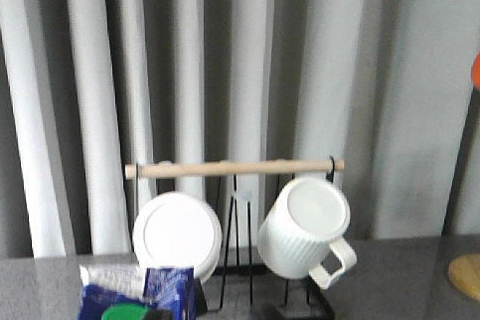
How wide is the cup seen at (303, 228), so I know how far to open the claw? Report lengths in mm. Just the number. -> 102
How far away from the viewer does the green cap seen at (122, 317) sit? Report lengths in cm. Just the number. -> 24.6
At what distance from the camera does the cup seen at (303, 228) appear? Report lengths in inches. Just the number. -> 19.4
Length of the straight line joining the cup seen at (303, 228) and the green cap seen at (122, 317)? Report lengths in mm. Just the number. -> 283
